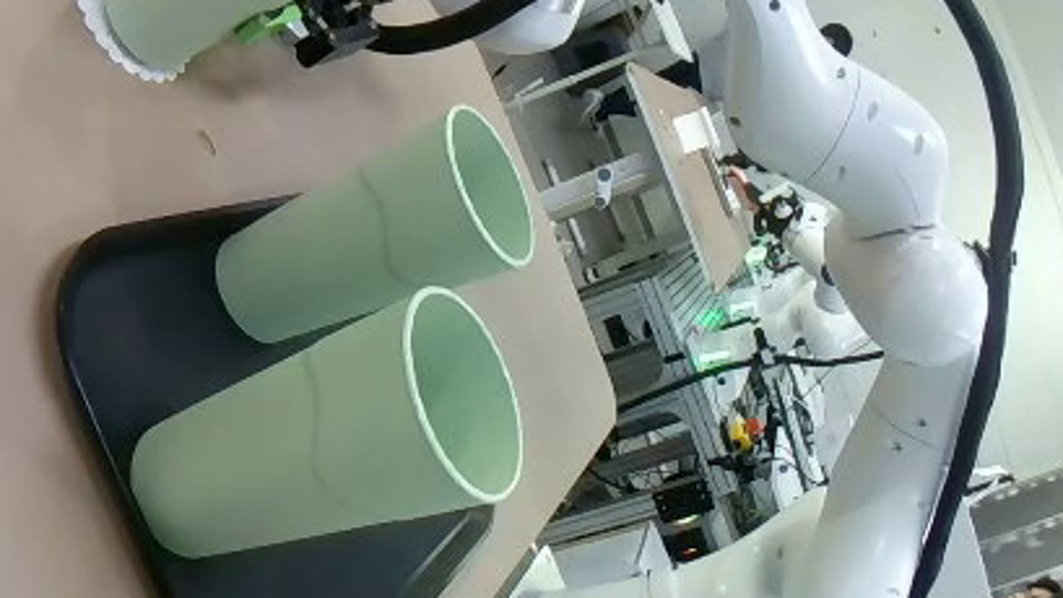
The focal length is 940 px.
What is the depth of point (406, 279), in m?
0.44
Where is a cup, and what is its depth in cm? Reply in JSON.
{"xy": [388, 422], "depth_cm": 32.2}
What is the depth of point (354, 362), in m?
0.33
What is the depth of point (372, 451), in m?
0.33
